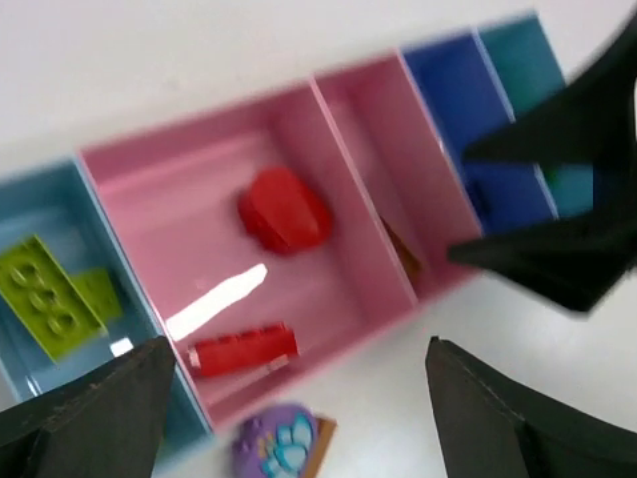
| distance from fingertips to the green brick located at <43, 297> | 18.9cm |
